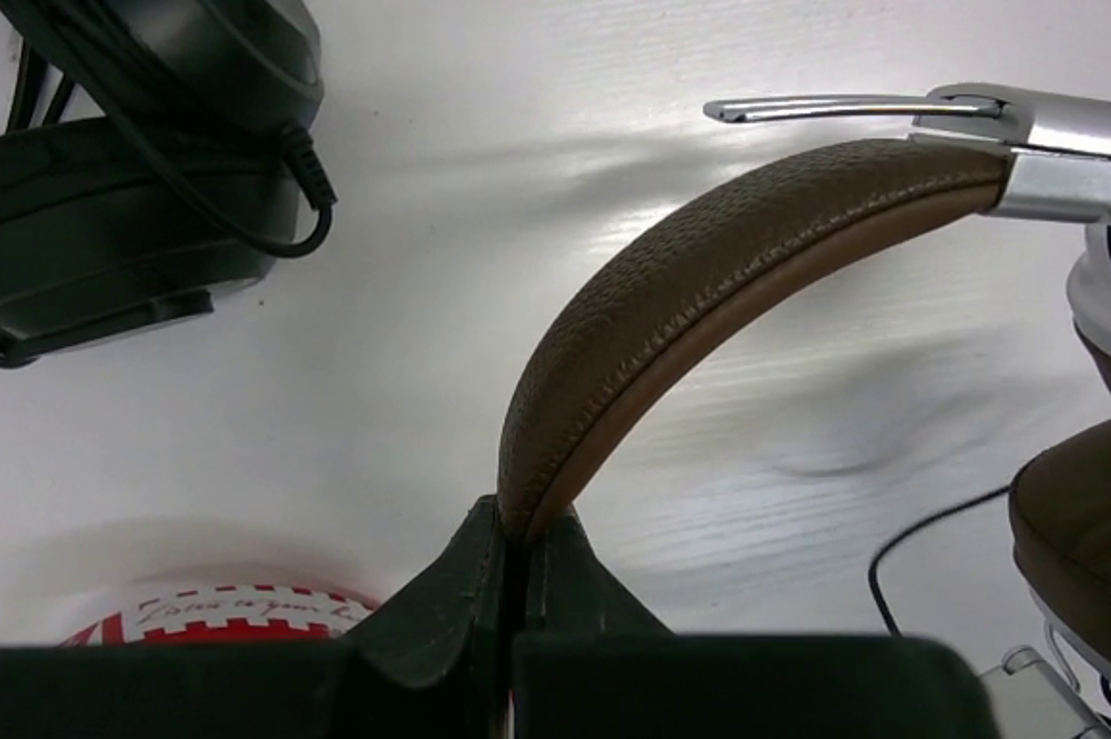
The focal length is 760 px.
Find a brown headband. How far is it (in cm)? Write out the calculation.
Position in the image: (794, 222)
Edges: (501, 450), (924, 142)
Size in the image = √((924 − 501)² + (450 − 142)²) = 523 px
True size ≈ 7.4 cm
Depth = focal length × true size ÷ size in the image = 760 × 7.4 ÷ 523 = 10.8 cm
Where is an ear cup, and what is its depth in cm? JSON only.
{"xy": [1092, 501], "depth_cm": 15.2}
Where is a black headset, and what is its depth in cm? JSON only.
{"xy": [91, 231], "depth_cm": 15.7}
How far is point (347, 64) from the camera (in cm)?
21.7
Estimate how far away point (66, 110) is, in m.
0.216
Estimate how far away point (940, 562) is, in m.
0.274
